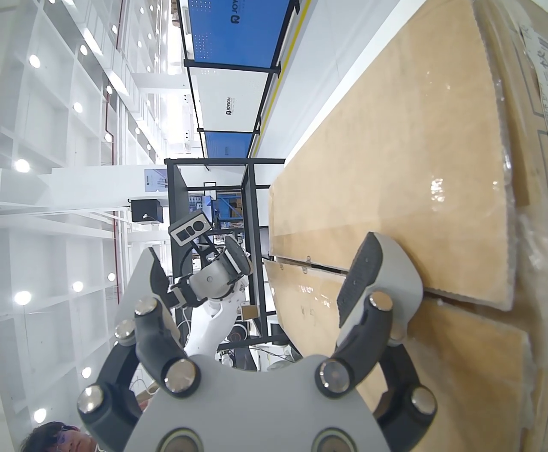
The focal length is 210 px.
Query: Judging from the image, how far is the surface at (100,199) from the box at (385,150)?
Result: 13.7 ft
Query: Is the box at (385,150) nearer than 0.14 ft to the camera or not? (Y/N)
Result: N
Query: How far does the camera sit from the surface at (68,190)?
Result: 10.3 ft
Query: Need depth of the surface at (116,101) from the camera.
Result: 14.0 ft
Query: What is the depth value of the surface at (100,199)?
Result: 10.7 ft
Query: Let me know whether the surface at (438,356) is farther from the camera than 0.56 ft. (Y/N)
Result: N
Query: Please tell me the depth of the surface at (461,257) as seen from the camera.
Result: 0.2 ft
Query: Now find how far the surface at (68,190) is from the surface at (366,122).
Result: 14.6 ft
